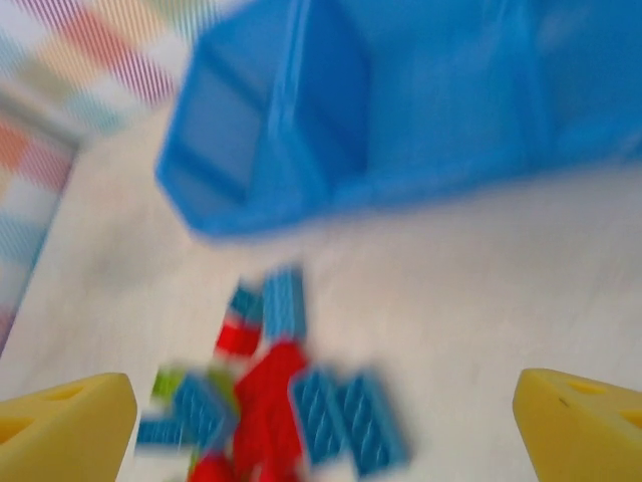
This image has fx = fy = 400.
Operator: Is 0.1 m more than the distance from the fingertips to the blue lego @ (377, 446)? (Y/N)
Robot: N
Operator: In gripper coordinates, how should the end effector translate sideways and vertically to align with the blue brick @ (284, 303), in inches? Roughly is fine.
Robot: left by 1 in and down by 5 in
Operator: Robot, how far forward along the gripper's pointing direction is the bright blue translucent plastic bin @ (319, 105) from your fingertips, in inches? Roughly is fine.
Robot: 11 in
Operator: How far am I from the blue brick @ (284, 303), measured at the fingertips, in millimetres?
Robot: 249 mm
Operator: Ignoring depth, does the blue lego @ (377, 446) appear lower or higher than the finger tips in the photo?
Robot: lower
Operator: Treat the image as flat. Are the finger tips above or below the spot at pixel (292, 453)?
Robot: above
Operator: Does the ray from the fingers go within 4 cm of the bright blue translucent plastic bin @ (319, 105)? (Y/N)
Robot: Y
